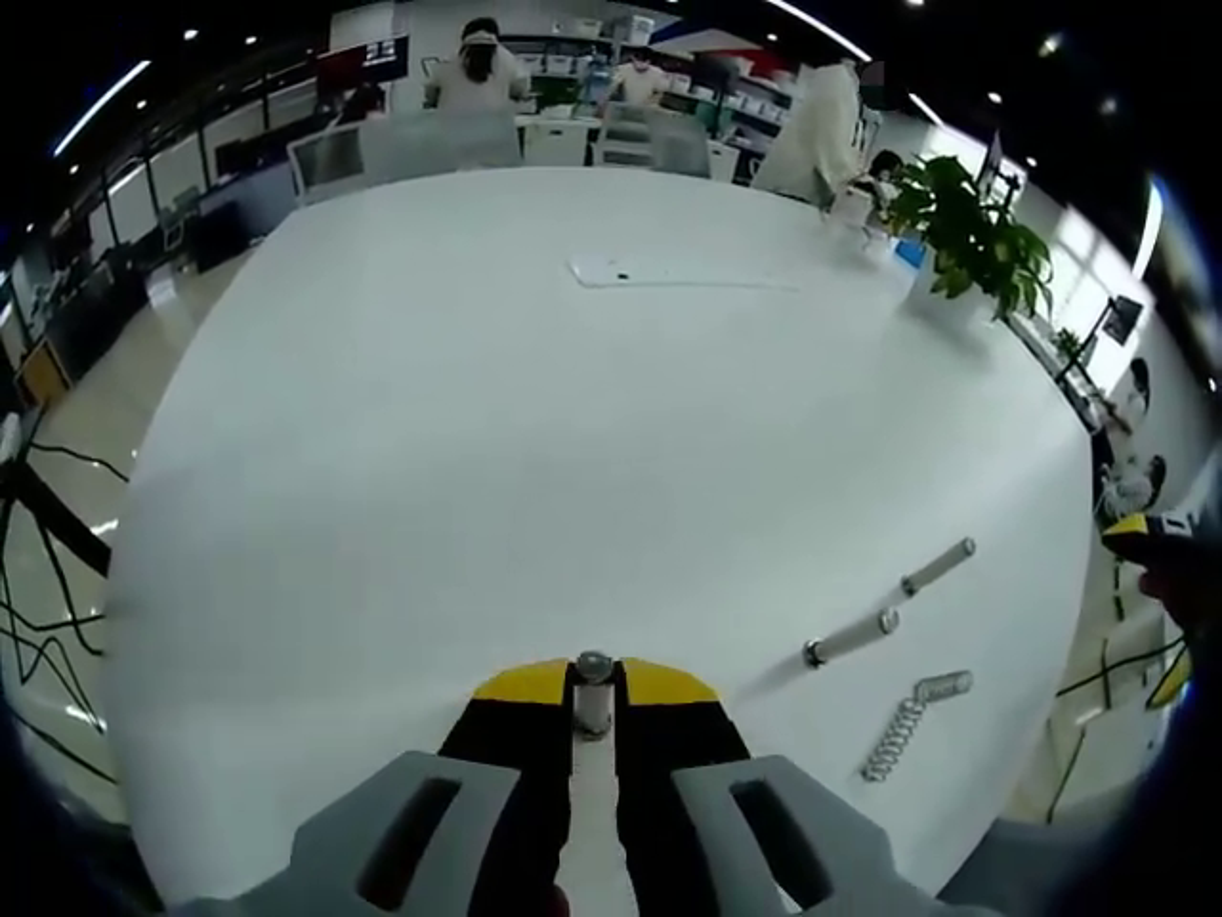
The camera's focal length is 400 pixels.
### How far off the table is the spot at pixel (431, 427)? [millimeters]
0 millimetres

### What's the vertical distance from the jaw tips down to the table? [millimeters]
53 millimetres

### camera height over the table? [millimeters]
180 millimetres

